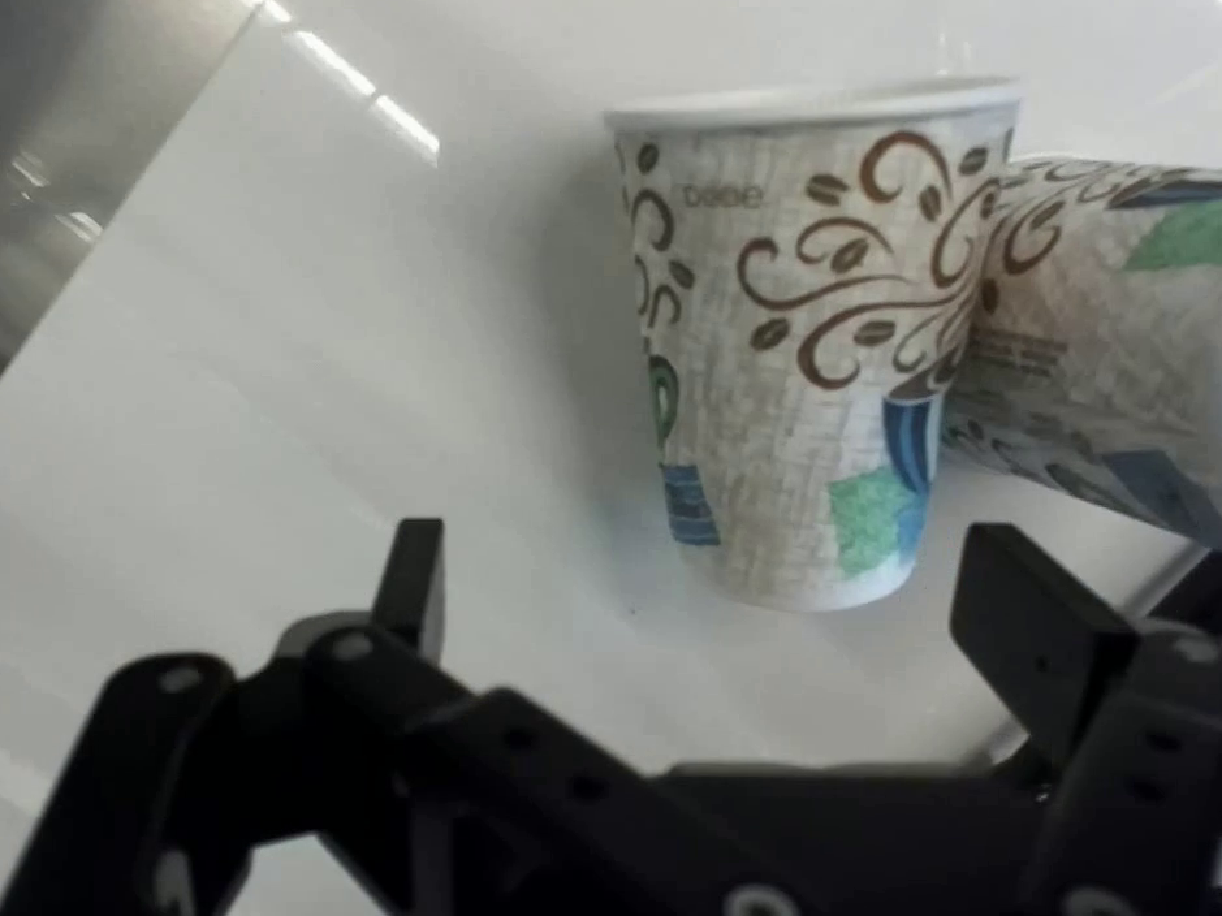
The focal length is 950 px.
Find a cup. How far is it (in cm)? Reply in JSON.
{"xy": [1149, 387], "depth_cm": 17.3}
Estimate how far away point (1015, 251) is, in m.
0.213
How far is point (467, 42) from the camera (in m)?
0.244
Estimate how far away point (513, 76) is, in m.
0.246
